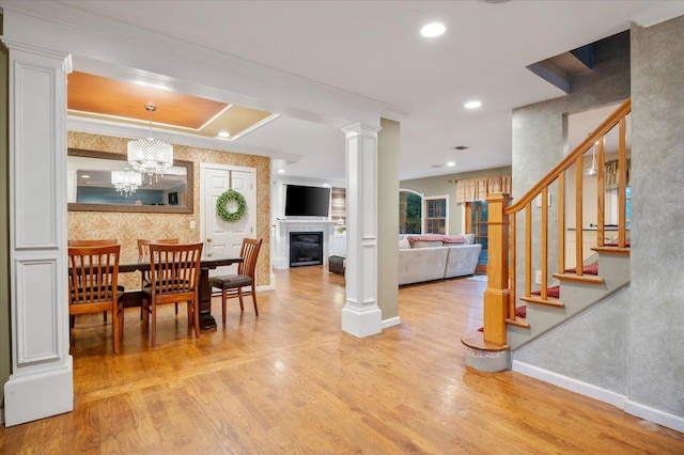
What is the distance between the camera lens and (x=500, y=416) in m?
2.07

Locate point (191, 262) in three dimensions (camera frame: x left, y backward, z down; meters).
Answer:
(1.45, -3.43, 0.34)

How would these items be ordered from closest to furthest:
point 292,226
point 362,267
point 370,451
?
1. point 370,451
2. point 362,267
3. point 292,226

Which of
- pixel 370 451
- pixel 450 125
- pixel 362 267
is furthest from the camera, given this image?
pixel 450 125

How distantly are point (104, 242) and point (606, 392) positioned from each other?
4.92 m

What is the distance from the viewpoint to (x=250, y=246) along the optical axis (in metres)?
4.59

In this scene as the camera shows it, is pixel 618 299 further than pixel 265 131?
No

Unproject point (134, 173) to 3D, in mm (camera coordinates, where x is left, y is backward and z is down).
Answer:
(2799, -4777, -727)

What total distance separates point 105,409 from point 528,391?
2.69 meters

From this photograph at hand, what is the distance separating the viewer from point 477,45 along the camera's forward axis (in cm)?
244

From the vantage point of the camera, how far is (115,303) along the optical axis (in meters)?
3.06

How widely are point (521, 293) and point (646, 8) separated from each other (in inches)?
101

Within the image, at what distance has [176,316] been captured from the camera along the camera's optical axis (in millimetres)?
4258

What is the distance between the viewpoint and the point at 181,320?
4.12 meters

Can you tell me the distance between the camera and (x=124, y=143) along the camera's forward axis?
4809mm

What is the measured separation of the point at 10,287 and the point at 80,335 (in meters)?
1.91

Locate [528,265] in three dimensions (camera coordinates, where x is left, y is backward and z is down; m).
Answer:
(-1.38, -2.62, 0.28)

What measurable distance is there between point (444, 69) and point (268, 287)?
4.41 m

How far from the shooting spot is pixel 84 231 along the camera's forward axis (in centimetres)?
459

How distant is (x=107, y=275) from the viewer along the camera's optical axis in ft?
9.75

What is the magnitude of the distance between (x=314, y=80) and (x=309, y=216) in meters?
6.90

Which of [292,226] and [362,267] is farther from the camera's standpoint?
[292,226]
